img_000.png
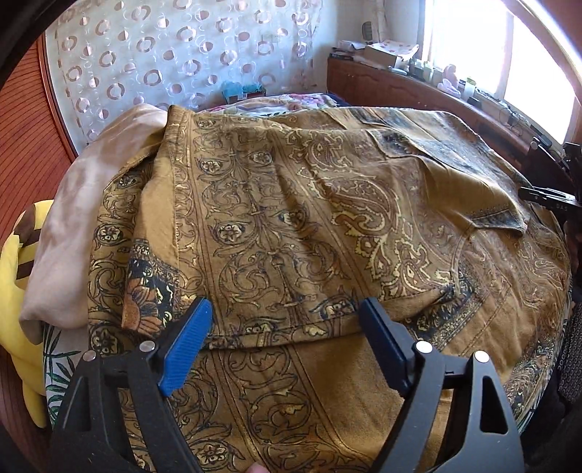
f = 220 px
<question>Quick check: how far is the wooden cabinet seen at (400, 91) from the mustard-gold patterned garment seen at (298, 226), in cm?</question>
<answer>163.1 centimeters</answer>
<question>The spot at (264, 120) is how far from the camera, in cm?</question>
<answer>21.2 centimeters</answer>
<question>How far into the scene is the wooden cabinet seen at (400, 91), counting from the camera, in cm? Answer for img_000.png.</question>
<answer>112.1 centimeters</answer>
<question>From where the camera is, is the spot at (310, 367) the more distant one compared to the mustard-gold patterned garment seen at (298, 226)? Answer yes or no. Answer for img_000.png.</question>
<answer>No</answer>
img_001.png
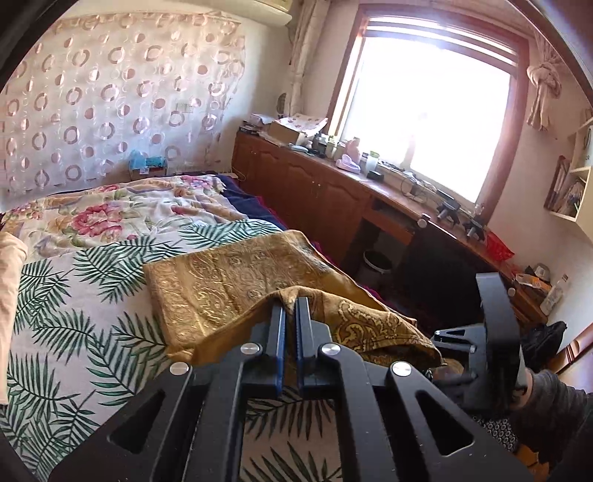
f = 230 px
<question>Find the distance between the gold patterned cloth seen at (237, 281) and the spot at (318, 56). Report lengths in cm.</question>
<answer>214.1 centimeters</answer>
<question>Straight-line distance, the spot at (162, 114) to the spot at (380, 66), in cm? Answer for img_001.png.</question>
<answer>178.3 centimeters</answer>
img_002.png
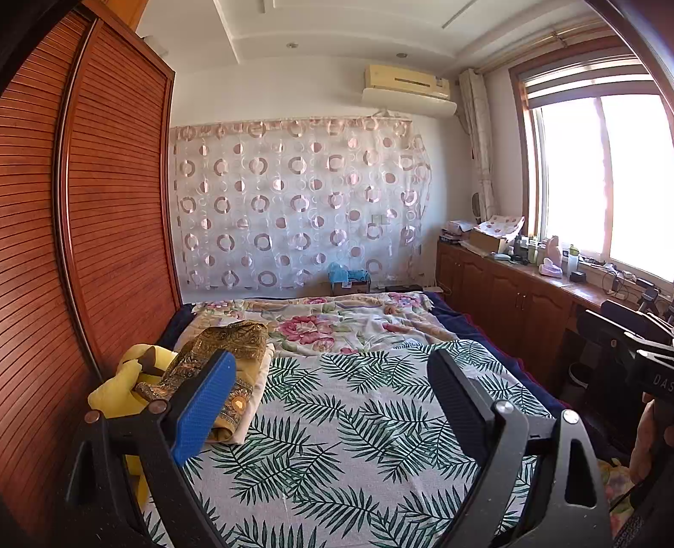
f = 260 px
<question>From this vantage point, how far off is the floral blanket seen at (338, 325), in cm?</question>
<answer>124.9 centimeters</answer>
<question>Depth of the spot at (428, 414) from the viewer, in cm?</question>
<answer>37.2 centimeters</answer>
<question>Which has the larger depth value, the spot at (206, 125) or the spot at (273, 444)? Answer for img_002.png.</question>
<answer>The spot at (206, 125)</answer>
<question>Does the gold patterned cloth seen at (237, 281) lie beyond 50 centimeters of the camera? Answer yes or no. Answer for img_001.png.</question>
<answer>No</answer>
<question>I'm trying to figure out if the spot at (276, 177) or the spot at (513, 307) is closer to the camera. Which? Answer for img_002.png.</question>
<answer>The spot at (513, 307)</answer>
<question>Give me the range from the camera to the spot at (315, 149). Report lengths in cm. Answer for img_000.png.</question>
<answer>19.0 centimeters</answer>
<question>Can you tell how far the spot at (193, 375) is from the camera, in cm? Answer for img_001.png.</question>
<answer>6.4 centimeters</answer>
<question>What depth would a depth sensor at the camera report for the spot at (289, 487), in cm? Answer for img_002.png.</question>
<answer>25.1 centimeters</answer>
